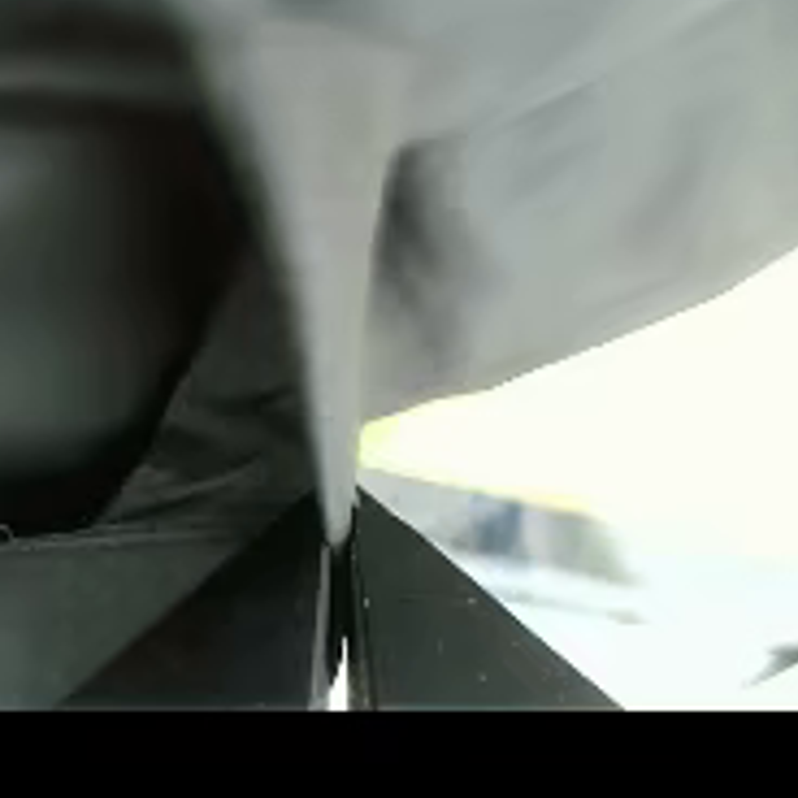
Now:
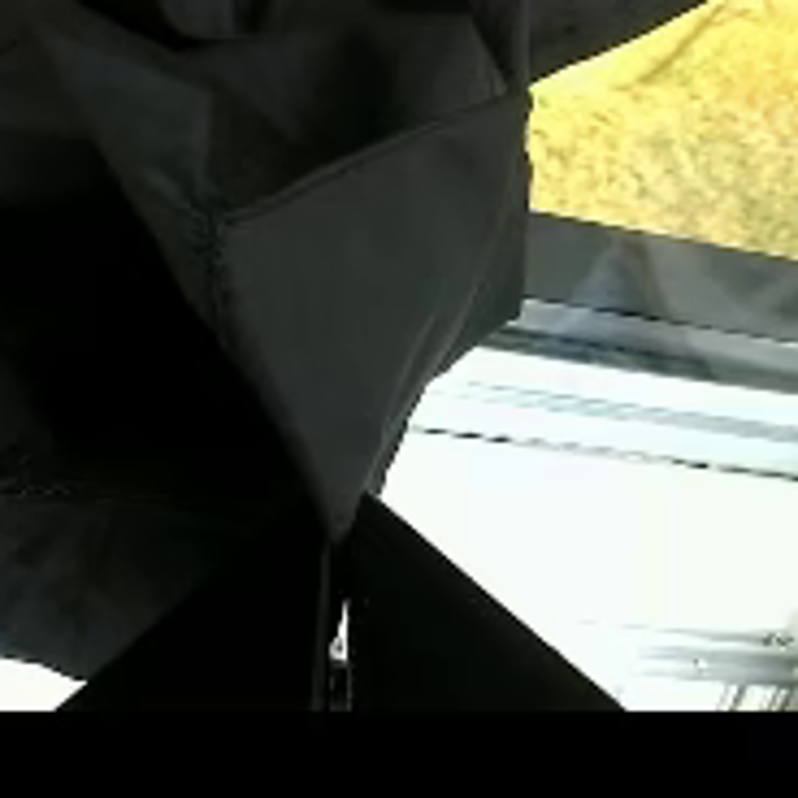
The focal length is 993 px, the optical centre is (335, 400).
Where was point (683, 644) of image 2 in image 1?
out of view
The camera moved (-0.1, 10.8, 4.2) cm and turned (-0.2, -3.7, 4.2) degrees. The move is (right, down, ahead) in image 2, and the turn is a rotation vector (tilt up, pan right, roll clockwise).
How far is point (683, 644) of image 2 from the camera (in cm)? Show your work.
Match in image 1: out of view, so can't triangulate
Depth ≈ 51.7 cm
